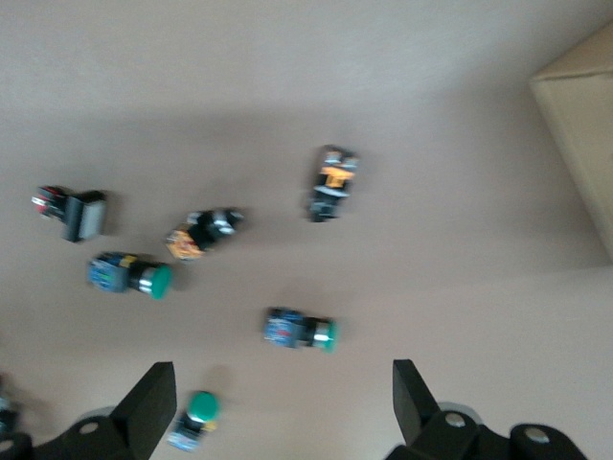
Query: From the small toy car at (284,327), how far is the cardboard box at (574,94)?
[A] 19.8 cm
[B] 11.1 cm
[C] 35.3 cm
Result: [C]
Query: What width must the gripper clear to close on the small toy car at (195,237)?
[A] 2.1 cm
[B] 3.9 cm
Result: [B]
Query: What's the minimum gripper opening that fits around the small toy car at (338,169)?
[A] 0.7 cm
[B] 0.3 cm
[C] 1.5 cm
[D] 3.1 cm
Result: [D]
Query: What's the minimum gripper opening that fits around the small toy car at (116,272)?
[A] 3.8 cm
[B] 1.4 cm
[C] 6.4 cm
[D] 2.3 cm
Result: [A]
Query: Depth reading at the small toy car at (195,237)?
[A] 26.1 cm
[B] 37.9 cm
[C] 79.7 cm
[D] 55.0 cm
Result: [B]
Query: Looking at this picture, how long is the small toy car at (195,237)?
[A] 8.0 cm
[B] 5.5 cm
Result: [A]
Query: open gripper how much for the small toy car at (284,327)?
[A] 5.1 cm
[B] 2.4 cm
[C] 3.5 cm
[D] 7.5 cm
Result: [C]
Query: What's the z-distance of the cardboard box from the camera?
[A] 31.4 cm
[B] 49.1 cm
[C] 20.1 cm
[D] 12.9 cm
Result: [A]
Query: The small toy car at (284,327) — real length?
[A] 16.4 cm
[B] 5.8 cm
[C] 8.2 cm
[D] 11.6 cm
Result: [C]
